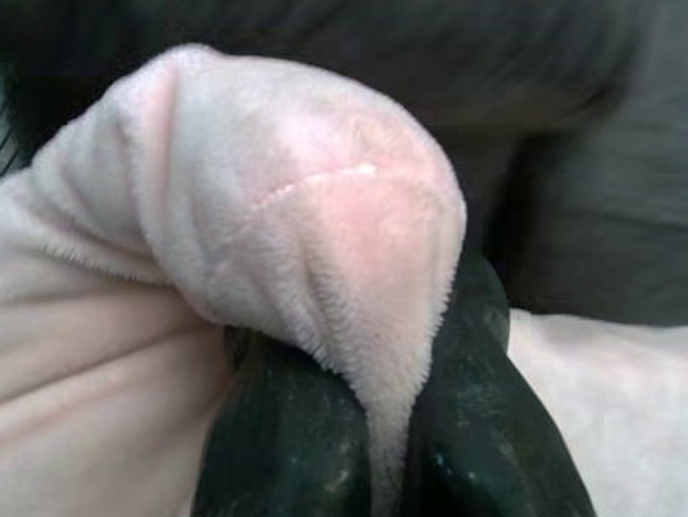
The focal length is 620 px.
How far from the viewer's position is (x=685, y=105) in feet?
0.94

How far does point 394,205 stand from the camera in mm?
62

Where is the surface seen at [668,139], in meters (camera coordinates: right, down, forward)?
(0.150, -0.055, 0.288)

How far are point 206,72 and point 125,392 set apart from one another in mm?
55

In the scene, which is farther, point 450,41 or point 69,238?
point 450,41

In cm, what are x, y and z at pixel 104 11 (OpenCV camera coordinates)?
(-6.1, -6.3, 15.1)

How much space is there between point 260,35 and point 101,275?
0.291 ft

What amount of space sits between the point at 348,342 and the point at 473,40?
0.461ft

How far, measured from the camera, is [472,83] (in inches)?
7.42

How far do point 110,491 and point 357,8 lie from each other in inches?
5.01

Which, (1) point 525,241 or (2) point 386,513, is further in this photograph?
(1) point 525,241

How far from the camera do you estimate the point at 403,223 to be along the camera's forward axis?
2.44 inches

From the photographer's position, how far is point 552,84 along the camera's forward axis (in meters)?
0.20

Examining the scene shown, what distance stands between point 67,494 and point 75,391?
0.64 inches

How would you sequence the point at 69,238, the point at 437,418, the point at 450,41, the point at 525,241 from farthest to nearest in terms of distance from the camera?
the point at 525,241 > the point at 450,41 > the point at 69,238 > the point at 437,418

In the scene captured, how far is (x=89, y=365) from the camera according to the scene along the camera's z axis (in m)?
0.10

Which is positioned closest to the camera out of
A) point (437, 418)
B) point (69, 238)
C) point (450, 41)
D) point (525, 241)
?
point (437, 418)

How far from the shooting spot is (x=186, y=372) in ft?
0.33

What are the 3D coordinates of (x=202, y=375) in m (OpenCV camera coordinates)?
(-0.024, 0.019, 0.102)

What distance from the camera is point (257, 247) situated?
61 mm

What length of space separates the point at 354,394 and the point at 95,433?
2.27 inches

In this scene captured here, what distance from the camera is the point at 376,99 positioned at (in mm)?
72

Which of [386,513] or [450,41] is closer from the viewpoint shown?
[386,513]
